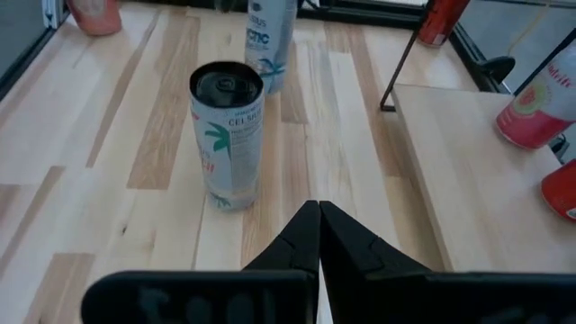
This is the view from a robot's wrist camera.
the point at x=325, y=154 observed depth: 390 millimetres
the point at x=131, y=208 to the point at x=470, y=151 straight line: 404 millimetres
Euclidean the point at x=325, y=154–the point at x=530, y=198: 242 millimetres
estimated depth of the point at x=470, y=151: 363 millimetres
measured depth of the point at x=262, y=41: 357 millimetres
